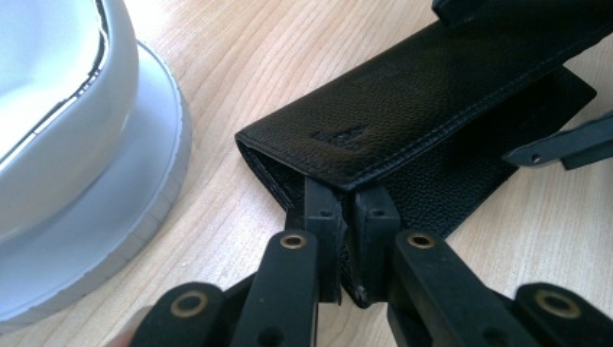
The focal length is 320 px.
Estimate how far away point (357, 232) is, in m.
0.080
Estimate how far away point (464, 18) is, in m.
0.165
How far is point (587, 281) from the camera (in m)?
0.147
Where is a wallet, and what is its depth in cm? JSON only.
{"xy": [411, 126], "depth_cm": 10.3}
